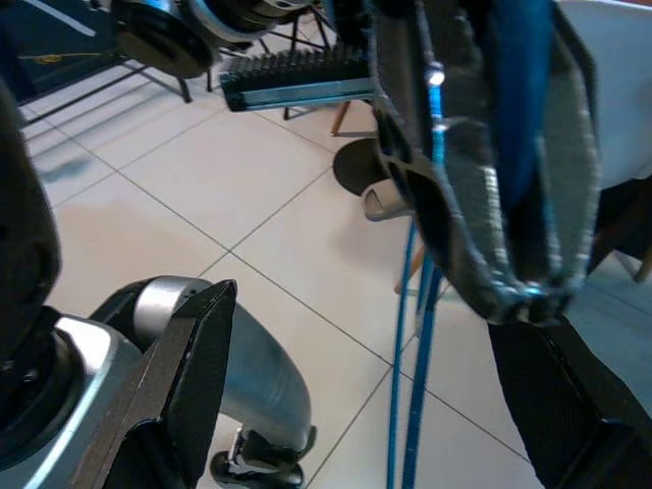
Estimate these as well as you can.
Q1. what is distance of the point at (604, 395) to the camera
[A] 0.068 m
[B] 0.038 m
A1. [A]

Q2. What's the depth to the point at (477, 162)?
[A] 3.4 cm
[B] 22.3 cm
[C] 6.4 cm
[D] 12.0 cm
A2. [C]

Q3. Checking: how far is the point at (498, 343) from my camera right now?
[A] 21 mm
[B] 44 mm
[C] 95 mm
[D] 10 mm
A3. [C]

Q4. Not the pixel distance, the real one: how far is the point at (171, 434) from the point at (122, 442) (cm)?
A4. 0.7 cm

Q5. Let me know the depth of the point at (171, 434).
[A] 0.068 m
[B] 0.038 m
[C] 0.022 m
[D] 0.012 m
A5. [A]

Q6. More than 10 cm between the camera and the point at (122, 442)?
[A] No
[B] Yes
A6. [A]

